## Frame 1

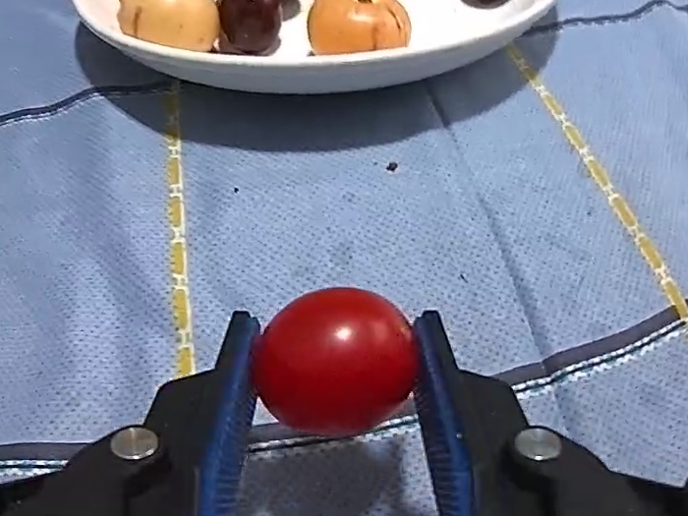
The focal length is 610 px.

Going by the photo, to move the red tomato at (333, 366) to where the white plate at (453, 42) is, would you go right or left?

Right.

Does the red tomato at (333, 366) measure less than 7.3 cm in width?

Yep.

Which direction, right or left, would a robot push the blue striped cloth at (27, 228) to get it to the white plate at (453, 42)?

Right.

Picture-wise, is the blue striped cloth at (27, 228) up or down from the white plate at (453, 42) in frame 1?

Down.

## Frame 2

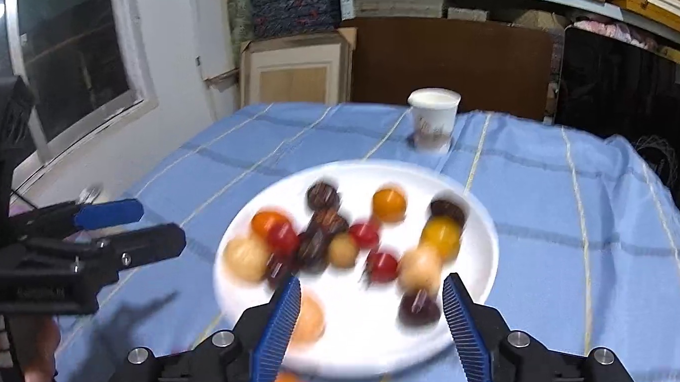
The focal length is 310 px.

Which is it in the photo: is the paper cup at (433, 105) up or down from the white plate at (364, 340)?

Up.

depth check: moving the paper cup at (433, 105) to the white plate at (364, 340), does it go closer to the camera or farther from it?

Closer.

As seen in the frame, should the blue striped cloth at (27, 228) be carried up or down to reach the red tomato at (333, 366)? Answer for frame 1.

Down.

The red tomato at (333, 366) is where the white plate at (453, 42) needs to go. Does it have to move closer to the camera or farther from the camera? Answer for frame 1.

Closer.

